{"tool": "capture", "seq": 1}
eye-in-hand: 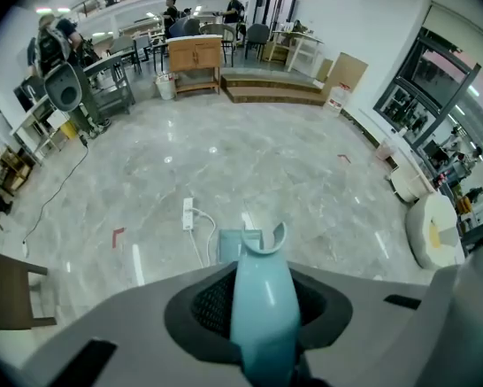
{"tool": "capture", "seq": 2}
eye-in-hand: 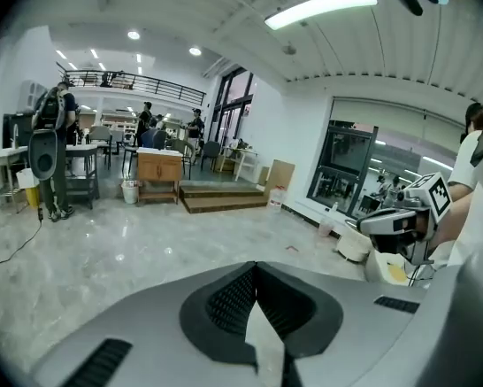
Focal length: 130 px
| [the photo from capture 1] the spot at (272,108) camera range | 1.478m |
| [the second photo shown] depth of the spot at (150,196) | 1.762m |
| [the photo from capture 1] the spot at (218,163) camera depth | 0.957m |
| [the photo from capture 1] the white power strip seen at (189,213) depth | 0.756m |
